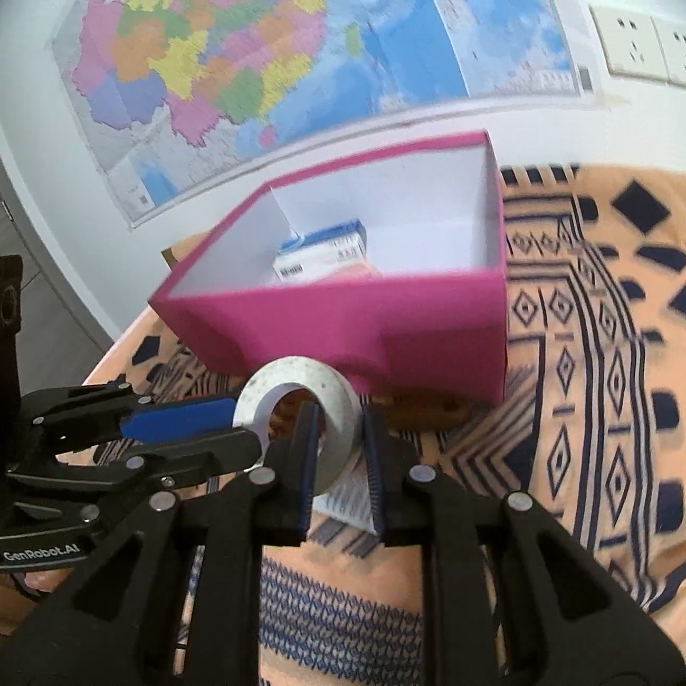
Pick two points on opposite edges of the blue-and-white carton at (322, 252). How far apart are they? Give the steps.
Physical size ≈ 11.3 cm
Opposite edges: (273, 267), (365, 241)
Apparent size = √((365 − 273)² + (267 − 241)²) = 96 px
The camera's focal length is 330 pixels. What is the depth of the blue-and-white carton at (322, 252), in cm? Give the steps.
Depth = focal length × physical size ÷ apparent size = 330 × 11.3 ÷ 96 = 38.8 cm
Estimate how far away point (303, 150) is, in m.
0.40
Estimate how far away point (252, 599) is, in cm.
4.4
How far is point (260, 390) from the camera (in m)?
0.14
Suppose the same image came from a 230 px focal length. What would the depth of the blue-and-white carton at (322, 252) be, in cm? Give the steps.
Depth = focal length × physical size ÷ apparent size = 230 × 11.3 ÷ 96 = 27.1 cm
